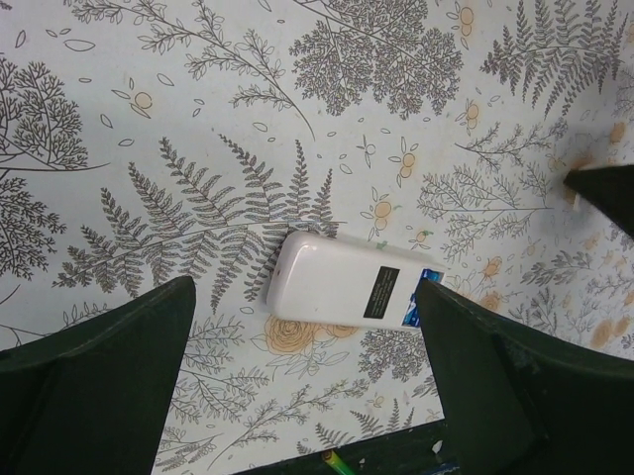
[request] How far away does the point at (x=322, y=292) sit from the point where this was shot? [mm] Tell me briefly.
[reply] Approximately 236 millimeters.
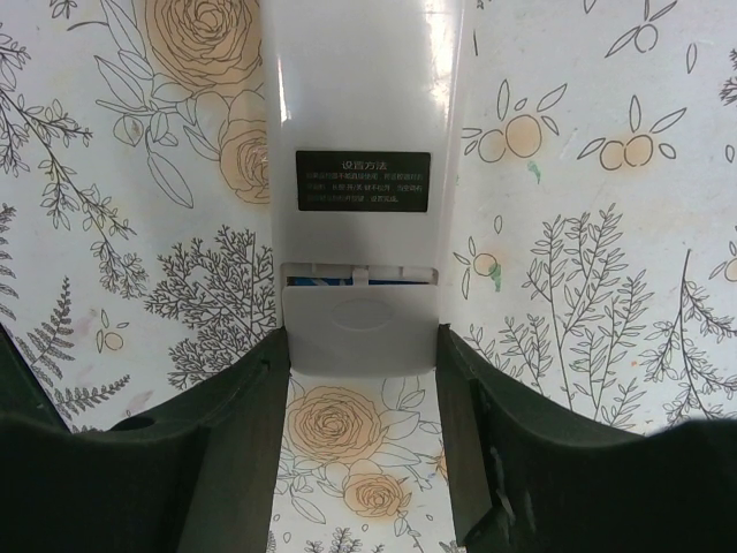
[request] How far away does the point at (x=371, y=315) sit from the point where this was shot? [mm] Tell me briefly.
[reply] Approximately 141 millimeters.
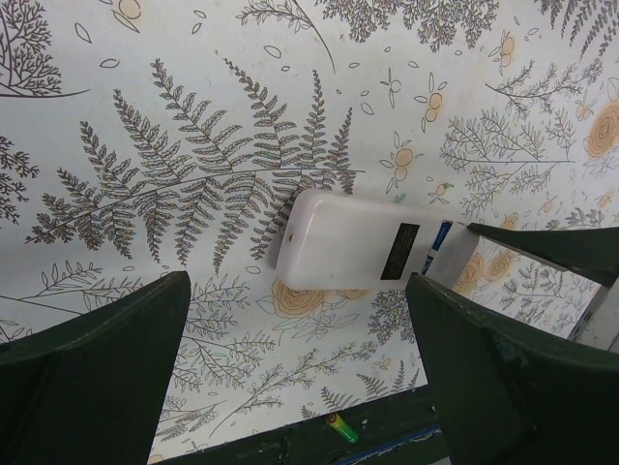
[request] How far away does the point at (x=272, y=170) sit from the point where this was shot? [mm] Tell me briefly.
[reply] Approximately 190 millimeters.
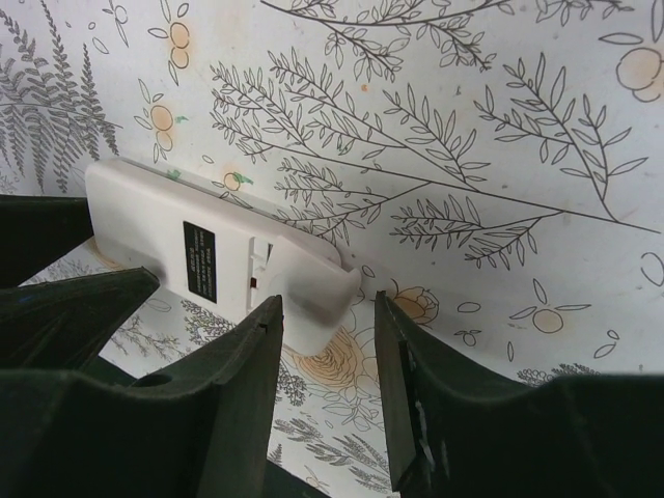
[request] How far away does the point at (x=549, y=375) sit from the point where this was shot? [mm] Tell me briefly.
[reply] Approximately 143 millimeters.
